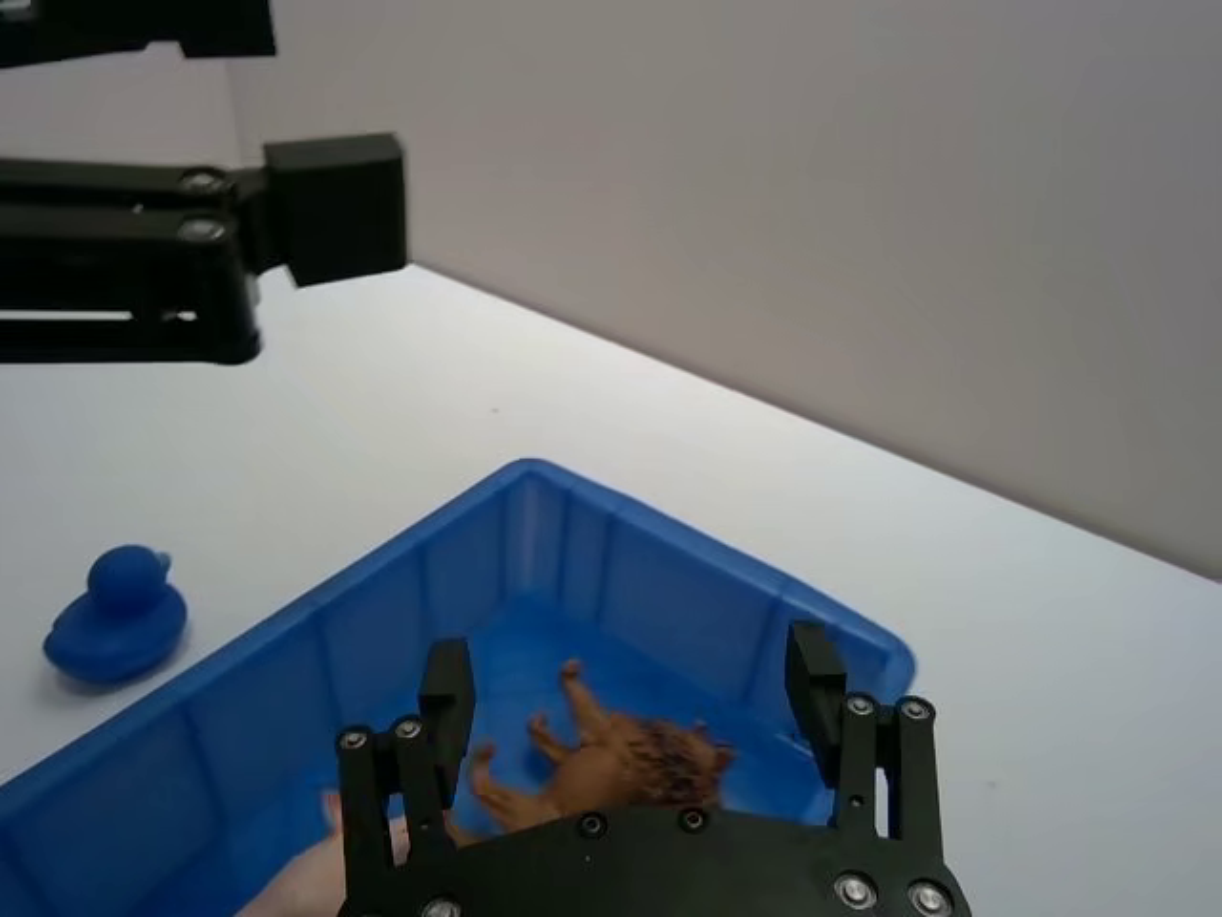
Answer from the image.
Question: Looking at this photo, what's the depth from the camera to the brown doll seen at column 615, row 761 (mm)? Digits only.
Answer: 257

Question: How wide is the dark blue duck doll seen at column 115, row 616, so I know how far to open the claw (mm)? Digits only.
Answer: 41

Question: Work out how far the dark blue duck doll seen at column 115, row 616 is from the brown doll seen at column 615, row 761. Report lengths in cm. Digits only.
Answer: 20.6

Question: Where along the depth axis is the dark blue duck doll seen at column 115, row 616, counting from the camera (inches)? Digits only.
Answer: 11.7

